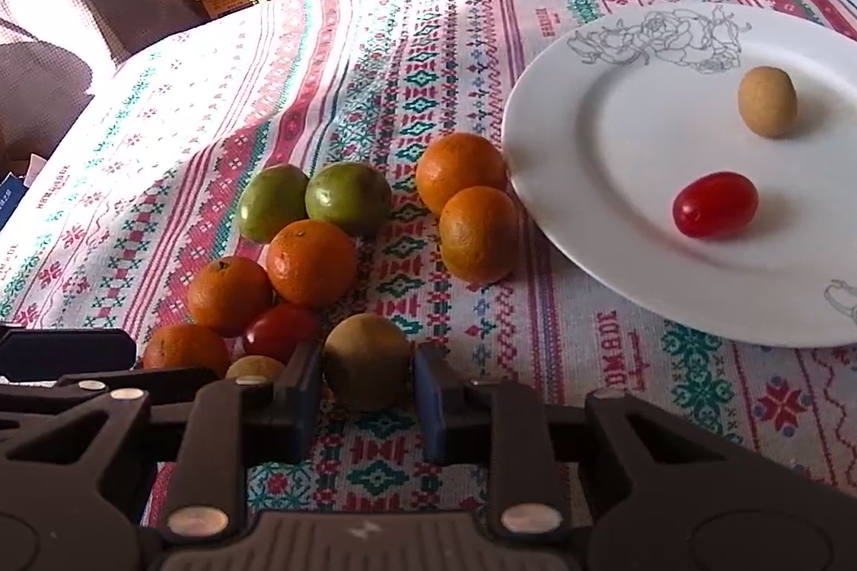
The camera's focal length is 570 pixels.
Should someone behind the camera, looking the same way, grab the red cherry tomato located at 720,203 with their right or left hand if they want to reach across their body? -> Left
Nudging the red cherry tomato located at 720,203 so it sits nearer the image's vertical centre line means moving it which way, right or left? -> Left
Viewed upside down, would the brownish round fruit located at 479,220 look higher in the photo than the brown round fruit located at 369,354? -> No
